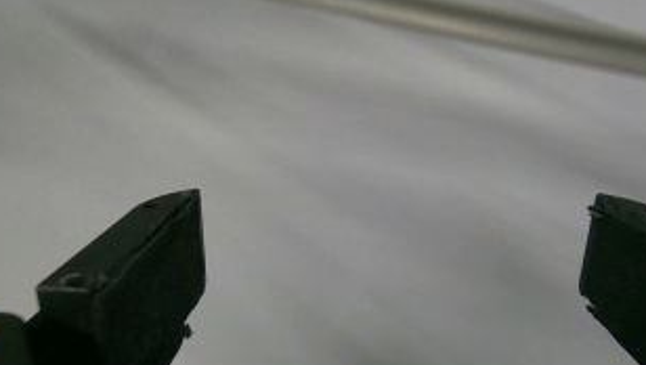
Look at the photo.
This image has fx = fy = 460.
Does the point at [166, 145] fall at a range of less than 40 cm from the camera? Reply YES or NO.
YES
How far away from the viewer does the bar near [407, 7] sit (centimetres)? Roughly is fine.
Around 25 cm.
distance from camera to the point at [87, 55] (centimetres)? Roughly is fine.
Somewhere near 25 cm.
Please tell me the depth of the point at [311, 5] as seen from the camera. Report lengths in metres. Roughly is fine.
Approximately 0.26 m.
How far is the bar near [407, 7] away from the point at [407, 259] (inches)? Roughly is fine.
About 6 in.
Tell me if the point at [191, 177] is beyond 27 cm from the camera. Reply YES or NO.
NO
